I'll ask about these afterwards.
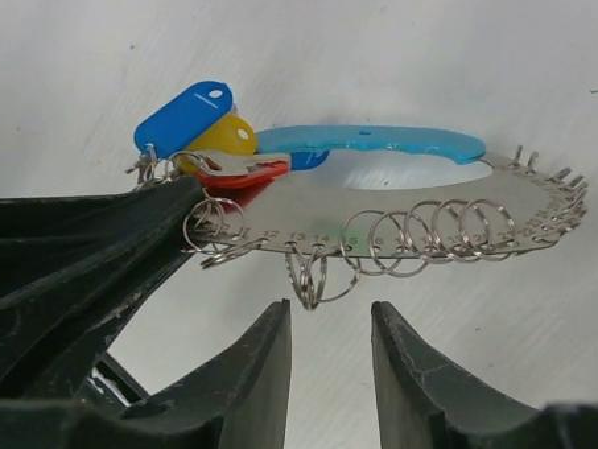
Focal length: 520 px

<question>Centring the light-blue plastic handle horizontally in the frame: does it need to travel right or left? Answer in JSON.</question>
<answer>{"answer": "left"}</answer>
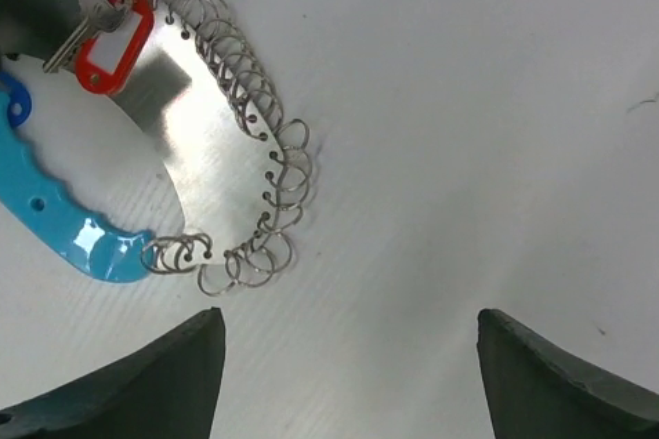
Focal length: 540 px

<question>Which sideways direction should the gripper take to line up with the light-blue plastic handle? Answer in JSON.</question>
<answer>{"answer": "left"}</answer>
